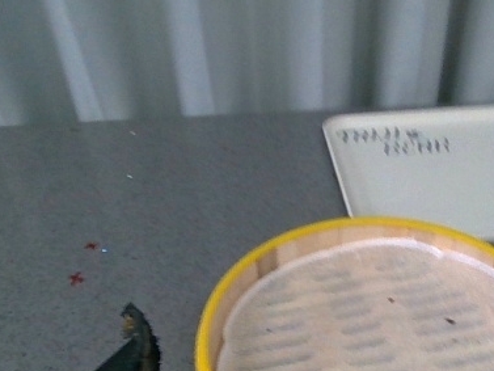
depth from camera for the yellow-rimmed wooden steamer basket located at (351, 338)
34.4 cm.
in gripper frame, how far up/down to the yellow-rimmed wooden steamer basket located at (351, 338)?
16.0 cm down.
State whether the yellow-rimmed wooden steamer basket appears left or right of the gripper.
Right.
